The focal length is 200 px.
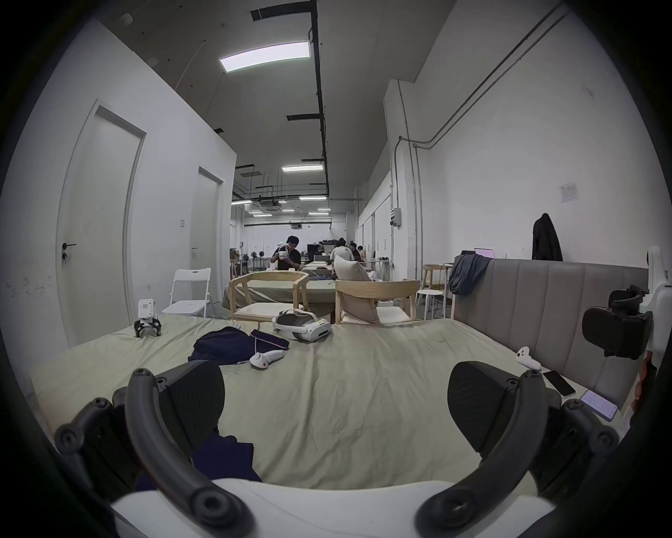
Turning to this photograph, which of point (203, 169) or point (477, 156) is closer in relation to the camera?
point (477, 156)

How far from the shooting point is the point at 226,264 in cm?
350.5

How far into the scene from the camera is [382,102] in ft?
13.438

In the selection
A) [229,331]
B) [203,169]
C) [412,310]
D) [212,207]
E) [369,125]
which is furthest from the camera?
[369,125]

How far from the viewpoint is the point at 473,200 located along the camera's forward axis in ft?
7.727

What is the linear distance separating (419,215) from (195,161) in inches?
157.76

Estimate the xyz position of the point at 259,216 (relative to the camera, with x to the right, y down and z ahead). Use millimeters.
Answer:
(-2931, -2037, 7094)

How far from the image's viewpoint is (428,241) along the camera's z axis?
356.6 centimetres

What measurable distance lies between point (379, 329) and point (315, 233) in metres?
6.402

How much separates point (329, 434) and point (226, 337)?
0.519 m

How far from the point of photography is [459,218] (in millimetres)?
2821

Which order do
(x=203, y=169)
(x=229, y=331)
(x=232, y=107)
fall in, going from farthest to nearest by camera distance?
(x=232, y=107) > (x=203, y=169) > (x=229, y=331)

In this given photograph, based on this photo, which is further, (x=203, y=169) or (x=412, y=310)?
(x=203, y=169)

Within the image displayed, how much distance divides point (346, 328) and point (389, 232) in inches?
163.37

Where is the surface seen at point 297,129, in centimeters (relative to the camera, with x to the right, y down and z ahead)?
(-123.3, -445.3, 524.8)

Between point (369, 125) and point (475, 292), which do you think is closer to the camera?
point (475, 292)

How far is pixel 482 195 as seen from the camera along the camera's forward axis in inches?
84.29

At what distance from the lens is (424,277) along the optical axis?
3.152m

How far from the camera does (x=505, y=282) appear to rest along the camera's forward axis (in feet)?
2.137

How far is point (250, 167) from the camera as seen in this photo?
7.127 metres

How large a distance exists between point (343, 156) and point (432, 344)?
24.361 feet

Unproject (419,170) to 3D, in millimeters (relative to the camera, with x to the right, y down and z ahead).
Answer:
(1685, -2027, 3497)

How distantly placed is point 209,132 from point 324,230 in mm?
5120
